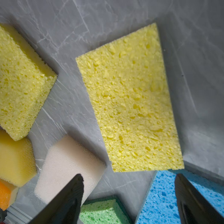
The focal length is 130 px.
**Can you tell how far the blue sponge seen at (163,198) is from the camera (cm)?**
The camera is 13.8 cm from the blue sponge seen at (163,198).

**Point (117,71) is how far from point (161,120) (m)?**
Around 0.056 m.

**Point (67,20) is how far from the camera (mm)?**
It's 130 mm away.

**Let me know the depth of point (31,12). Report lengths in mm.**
The depth is 143 mm.

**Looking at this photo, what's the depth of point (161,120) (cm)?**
The camera is 10.8 cm from point (161,120).

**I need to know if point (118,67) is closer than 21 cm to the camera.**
yes

